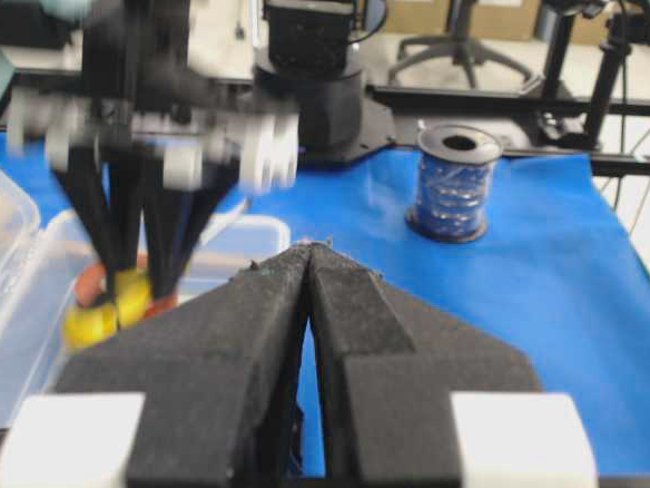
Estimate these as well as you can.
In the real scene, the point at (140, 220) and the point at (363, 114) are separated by 46.4 centimeters, point to point.
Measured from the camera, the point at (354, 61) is 70.0 centimeters away.
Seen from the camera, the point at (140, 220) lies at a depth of 35.3 centimeters.
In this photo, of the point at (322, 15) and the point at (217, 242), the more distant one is the point at (322, 15).
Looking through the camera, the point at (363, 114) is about 77.7 centimeters away.
